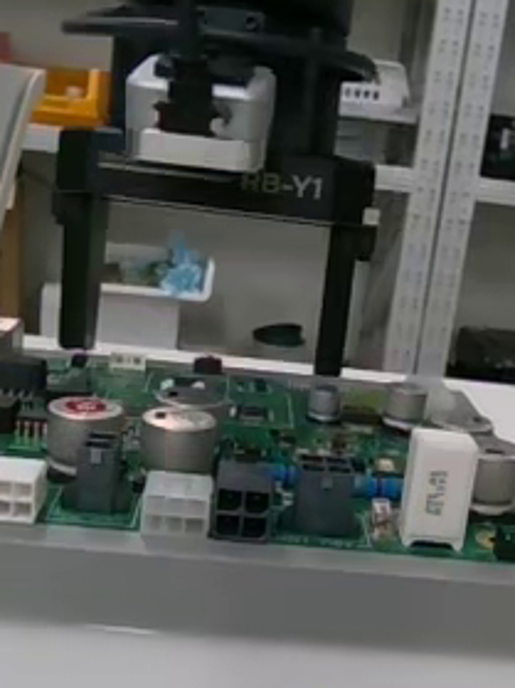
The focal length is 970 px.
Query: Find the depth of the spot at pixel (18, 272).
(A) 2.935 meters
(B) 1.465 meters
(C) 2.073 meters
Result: (A) 2.935 meters
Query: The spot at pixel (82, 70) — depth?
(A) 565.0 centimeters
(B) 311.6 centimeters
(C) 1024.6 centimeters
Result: (B) 311.6 centimeters
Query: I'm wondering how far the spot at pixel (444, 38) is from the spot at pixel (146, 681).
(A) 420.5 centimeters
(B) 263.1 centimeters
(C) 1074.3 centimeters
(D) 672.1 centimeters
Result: (B) 263.1 centimeters
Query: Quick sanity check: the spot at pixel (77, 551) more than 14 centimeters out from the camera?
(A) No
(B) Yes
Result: (B) Yes
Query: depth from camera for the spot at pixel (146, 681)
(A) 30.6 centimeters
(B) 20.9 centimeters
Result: (B) 20.9 centimeters
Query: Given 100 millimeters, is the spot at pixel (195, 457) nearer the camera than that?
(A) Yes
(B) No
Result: (B) No
